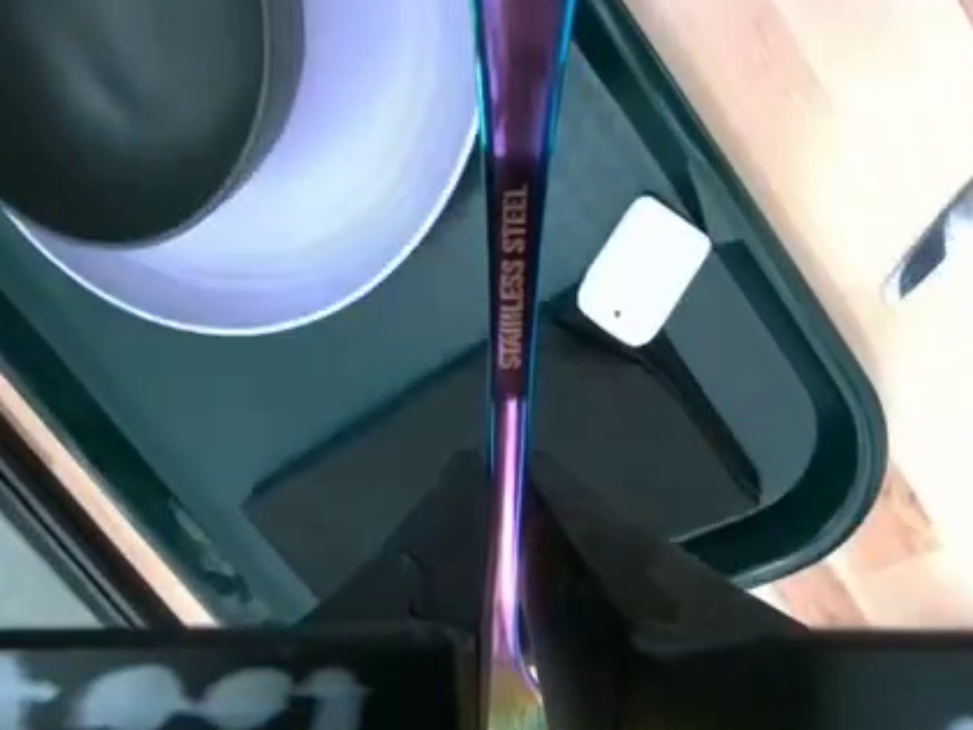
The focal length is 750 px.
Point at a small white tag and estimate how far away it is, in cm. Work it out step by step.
Pixel: (656, 251)
Edges: (604, 330), (679, 216)
Size in pixels = √((679 - 604)² + (330 - 216)²) = 136 px
Physical size ≈ 5.1 cm
Depth = focal length · physical size / size in pixels = 750 · 5.1 / 136 = 28.1 cm
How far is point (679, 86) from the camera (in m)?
0.26
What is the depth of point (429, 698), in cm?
3.6
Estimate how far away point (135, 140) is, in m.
0.30
